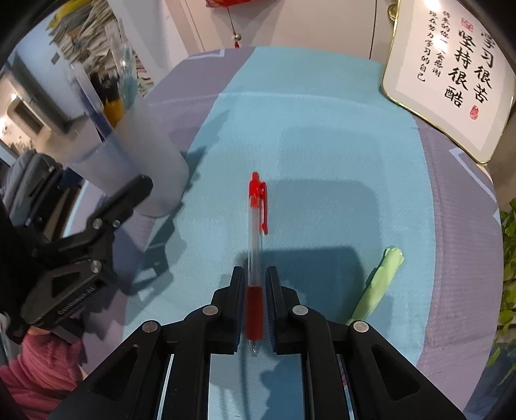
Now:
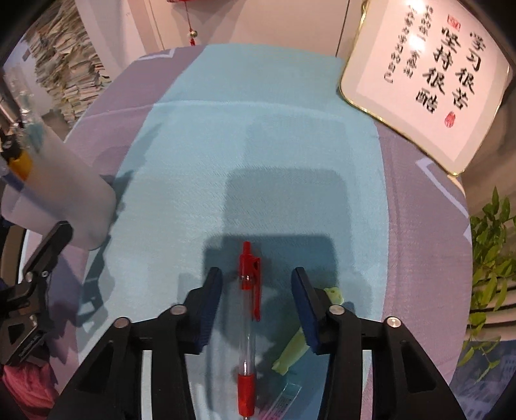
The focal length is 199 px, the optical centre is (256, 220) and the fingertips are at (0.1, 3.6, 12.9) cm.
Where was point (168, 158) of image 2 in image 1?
[242, 137]
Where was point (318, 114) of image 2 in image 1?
[365, 107]
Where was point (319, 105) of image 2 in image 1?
[365, 100]
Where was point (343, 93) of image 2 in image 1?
[385, 91]
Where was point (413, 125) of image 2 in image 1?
[445, 118]
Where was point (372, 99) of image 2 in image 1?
[409, 96]
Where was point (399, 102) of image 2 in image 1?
[432, 98]
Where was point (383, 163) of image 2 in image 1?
[423, 150]
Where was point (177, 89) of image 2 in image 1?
[237, 82]
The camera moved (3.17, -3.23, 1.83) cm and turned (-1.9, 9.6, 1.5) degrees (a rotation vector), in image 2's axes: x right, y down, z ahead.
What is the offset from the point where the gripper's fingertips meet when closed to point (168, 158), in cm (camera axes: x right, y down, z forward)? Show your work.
Same point in image 1: (242, 137)
Lens distortion: too large to triangulate
Estimated depth ≈ 15.9 cm
Right of the camera ≈ -7.8 cm
Down from the camera ≈ -5.5 cm
From the fingertips = (right, down, depth) - fingertips = (-7.8, -5.5, 15.9) - (0.1, 3.6, 12.9) = (-7.9, -9.1, 3.0) cm
Would the fingertips close on that exact spot? no
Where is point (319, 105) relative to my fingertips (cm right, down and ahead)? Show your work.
Same point in image 1: (365, 100)
Lens distortion: too large to triangulate
Estimated depth ≈ 17.8 cm
Right of the camera ≈ 6.7 cm
Down from the camera ≈ -12.2 cm
From the fingertips = (right, down, depth) - fingertips = (6.7, -12.2, 17.8) - (0.1, 3.6, 12.9) = (6.6, -15.8, 4.9) cm
Would the fingertips close on that exact spot? no
